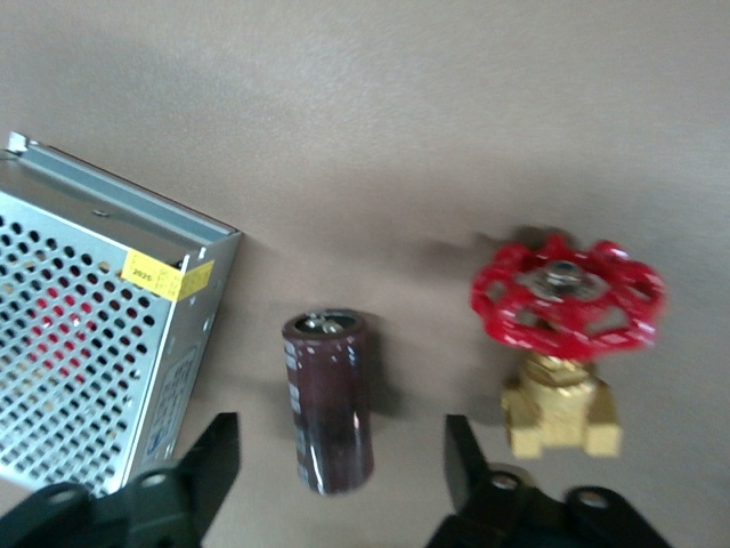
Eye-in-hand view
how long is the thing, the maroon capacitor
(in cm) Just the number.
6.7
Judging by the image, how wide do you think the maroon capacitor is? (in cm) Just the number.
2.9
For this image, determine the depth of the valve. (in cm) Just the number.
11.1
Could you work out the distance between the perforated metal box at [92, 355] and the maroon capacitor at [329, 400]? (in cm) Just the number.
7.9
